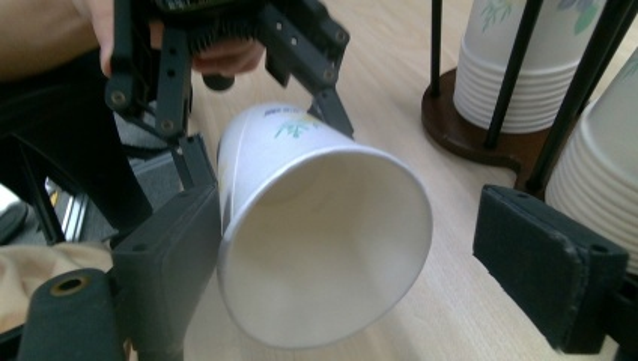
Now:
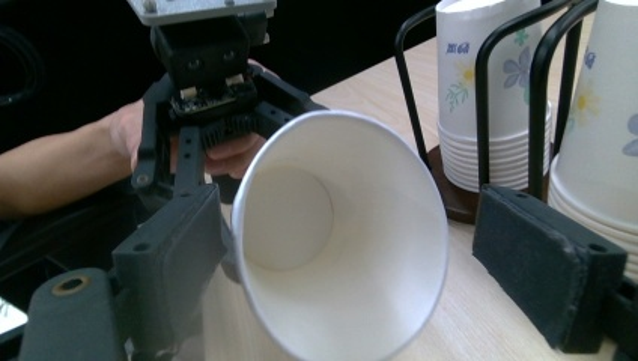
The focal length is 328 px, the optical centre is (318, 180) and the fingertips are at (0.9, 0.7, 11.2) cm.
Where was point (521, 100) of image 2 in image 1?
[571, 26]
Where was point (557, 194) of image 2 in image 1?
[581, 144]
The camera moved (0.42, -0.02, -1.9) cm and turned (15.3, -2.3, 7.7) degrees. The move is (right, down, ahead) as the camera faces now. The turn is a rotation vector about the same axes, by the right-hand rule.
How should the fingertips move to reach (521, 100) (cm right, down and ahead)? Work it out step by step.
Match in image 1: (571, 26)
Lens distortion: small
With the camera's turn undone = (571, 26) rotated by (-15.3, 2.3, -7.7) degrees = (551, 90)
Parallax in x = 551 - 521 = 30 px
Pixels from centre = 551 - 318 = 233 px
Depth = (focal length * move right - pixels from centre * move ahead) / parallax = (328 * 0.42 - 233 * (-1.9)) / 30 = (137.76 - (-442.7)) / 30 = 580.46 / 30 = 19.3 cm
Right of the camera = (x - centre x) * depth / focal length = (521 - 318) * 19.3 / 328 = 11.9 cm
Down from the camera = (y - centre y) * depth / focal length = (100 - 180) * 19.3 / 328 = -4.7 cm
Offset = (right, down, depth) - fingertips = (11.9, -4.7, 19.3) - (0.9, 0.7, 11.2) = (11.0, -5.4, 8.1) cm
Would closing now pinch that exact spot? no
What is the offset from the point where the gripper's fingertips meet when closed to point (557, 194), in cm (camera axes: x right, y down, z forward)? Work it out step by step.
Match in image 1: (581, 144)
Lens distortion: small
With the camera's turn undone = (581, 144) rotated by (-15.3, 2.3, -7.7) degrees = (600, 195)
Parallax in x = 600 - 557 = 43 px
Pixels from centre = 600 - 318 = 282 px
Depth = (focal length * move right - pixels from centre * move ahead) / parallax = (328 * 0.42 - 282 * (-1.9)) / 43 = (137.76 - (-535.8)) / 43 = 673.56 / 43 = 15.7 cm
Right of the camera ≈ 11.6 cm
Down from the camera ≈ 0.7 cm
Offset = (right, down, depth) - fingertips = (11.6, 0.7, 15.7) - (0.9, 0.7, 11.2) = (10.7, 0.0, 4.5) cm
Would closing now pinch that exact spot? no
